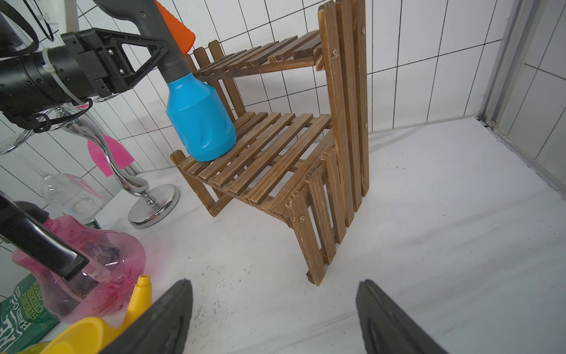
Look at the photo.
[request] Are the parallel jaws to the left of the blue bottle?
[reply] Nope.
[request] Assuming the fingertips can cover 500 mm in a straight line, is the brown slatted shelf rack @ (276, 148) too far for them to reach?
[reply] Nope.
